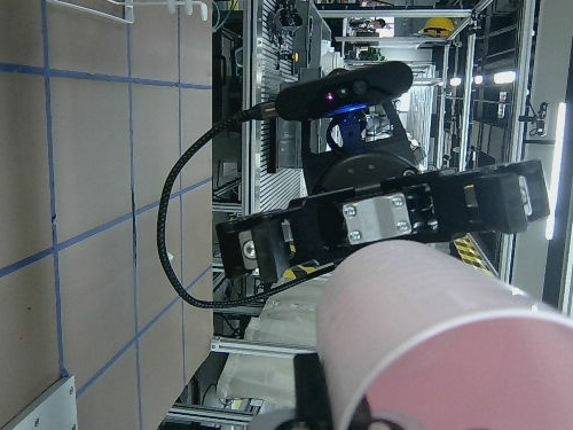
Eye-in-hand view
Operator: The spot at pixel (466, 337) is further than the spot at pixel (468, 280) by how much, in cm?
Robot: 3.1 cm
Operator: What's the z-distance of the spot at pixel (463, 291) from the camera, in cm?
Robot: 13.0 cm
Operator: Tell me how far into the scene the spot at pixel (371, 321) sits, measured from the camera. Use cm.
Robot: 13.3 cm
Operator: What is the depth value of the spot at pixel (407, 306), in cm?
Robot: 13.0 cm
Operator: Of the spot at pixel (381, 282) and the spot at pixel (164, 284), which lies nearer to the camera?
Robot: the spot at pixel (381, 282)
Operator: Estimate the true distance between the spot at pixel (463, 291) and the spot at pixel (466, 337). Use cm.
Robot: 4.8 cm
